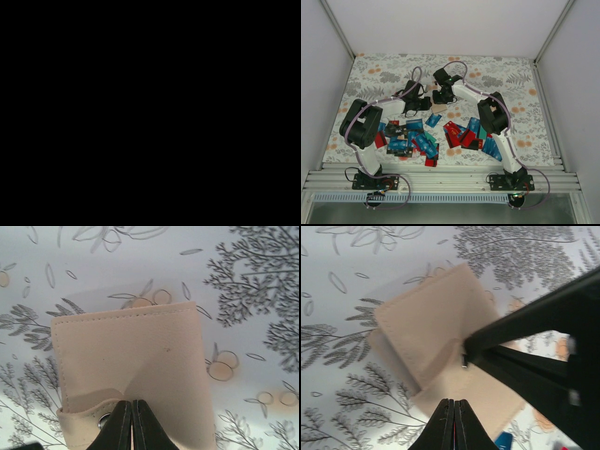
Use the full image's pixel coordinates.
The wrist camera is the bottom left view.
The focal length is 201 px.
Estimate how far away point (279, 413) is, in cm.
8.9
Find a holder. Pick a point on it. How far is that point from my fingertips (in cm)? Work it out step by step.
Where the fingertips would meet: pixel (134, 411), depth ≈ 9.5 cm
Holder: pixel (128, 347), depth ≈ 9.2 cm
Ahead = object depth - fingertip depth = 9.2 - 9.5 = -0.3 cm
Right of the fingertips ≈ -0.3 cm
Down from the fingertips ≈ -3.0 cm
Straight-line distance = sqrt(ahead^2 + right^2 + down^2) = sqrt((-0.3)^2 + (-0.3)^2 + (-3.0)^2) = 3.0 cm
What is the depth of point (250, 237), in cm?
8.0
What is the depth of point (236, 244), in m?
0.082
